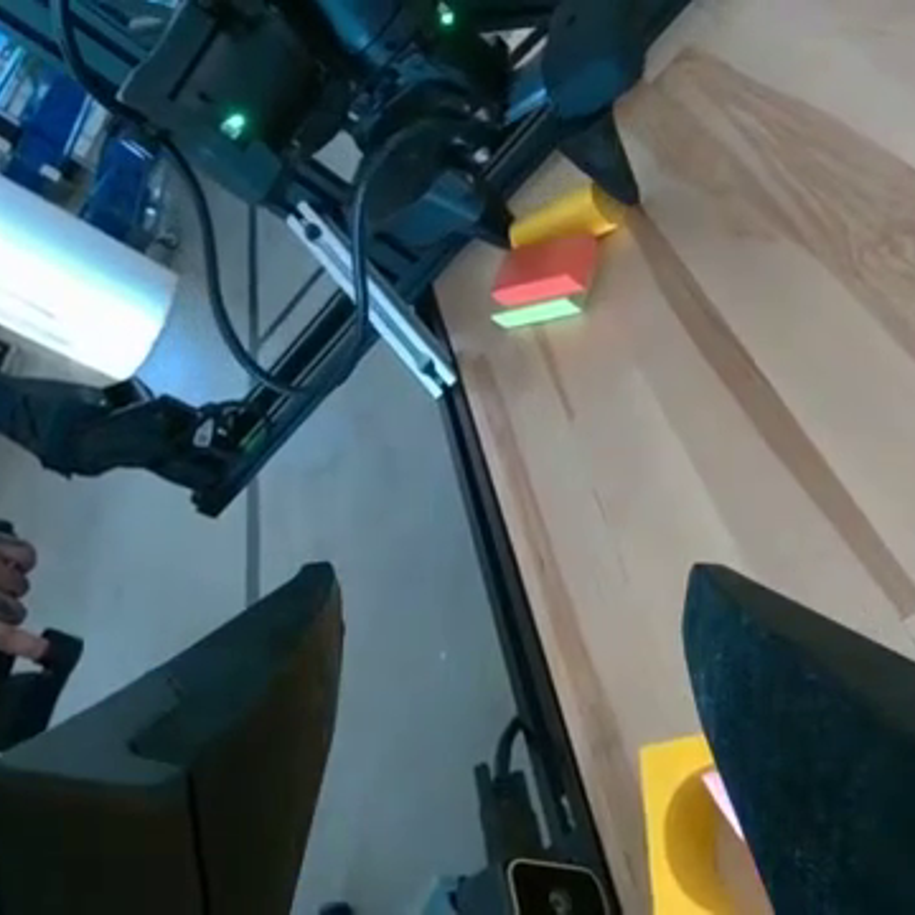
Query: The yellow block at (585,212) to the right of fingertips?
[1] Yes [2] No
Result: [1]
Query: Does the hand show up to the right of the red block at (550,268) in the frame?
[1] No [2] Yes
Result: [1]
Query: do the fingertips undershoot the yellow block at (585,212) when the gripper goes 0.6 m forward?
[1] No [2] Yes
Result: [1]
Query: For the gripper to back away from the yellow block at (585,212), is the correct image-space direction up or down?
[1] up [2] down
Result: [2]
